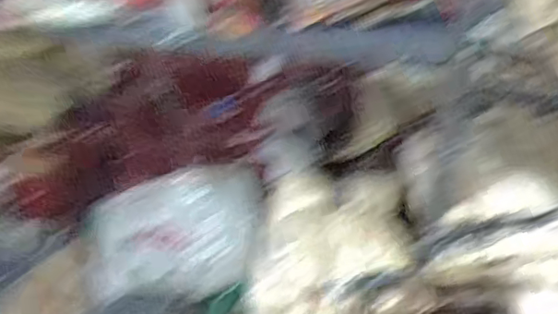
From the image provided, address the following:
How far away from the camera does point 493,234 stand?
1.021m

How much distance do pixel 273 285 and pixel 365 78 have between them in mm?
509

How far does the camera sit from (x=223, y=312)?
117.2cm

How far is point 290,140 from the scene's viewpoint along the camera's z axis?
1319mm

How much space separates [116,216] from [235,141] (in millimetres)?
314

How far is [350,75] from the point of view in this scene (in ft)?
4.214

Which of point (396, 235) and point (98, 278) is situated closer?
point (396, 235)

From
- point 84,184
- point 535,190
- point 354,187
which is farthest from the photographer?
point 84,184

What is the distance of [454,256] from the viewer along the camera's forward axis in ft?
3.468

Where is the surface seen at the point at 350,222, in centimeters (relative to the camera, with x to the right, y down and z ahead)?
(13.2, 11.9, 109.6)

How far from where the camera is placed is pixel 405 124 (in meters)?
1.311

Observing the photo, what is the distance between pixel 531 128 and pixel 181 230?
27.51 inches

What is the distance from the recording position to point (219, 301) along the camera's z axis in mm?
1170

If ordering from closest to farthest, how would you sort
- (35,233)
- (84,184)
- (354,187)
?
(354,187) → (35,233) → (84,184)

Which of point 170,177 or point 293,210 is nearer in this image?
point 293,210

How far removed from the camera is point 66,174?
1550 mm

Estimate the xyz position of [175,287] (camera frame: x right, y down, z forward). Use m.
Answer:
(-0.200, 0.253, 1.166)

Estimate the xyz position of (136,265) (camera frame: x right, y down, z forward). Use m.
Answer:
(-0.283, 0.214, 1.192)

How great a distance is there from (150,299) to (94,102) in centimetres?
80.3

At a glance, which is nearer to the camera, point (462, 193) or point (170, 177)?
point (462, 193)

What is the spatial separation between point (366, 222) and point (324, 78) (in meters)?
0.367

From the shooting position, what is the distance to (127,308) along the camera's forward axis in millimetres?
1159

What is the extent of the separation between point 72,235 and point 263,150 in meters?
0.457
